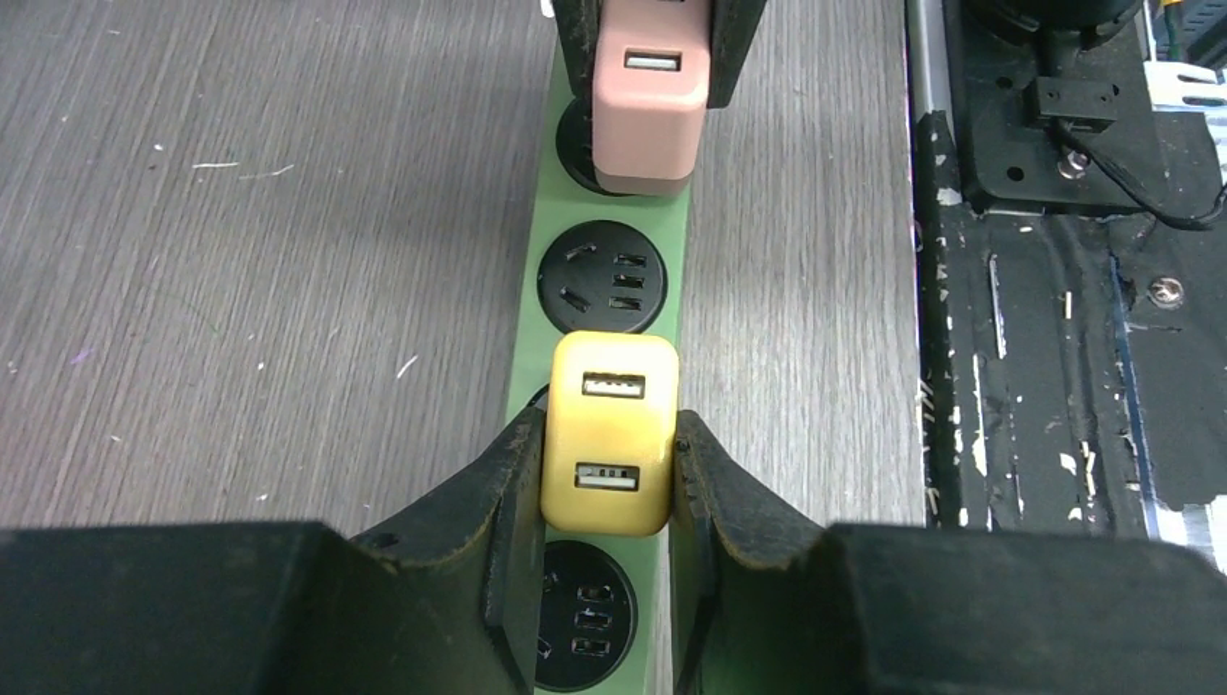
Q: If a grayscale depth render shows close things white and distant things black, which would be whiter, the yellow adapter or the green power strip?
A: the yellow adapter
Q: Suppose a depth sensor read the yellow adapter as exactly as far away as the green power strip, and the reading for the green power strip was accurate. Was the reading for the yellow adapter too low or too high?
A: too high
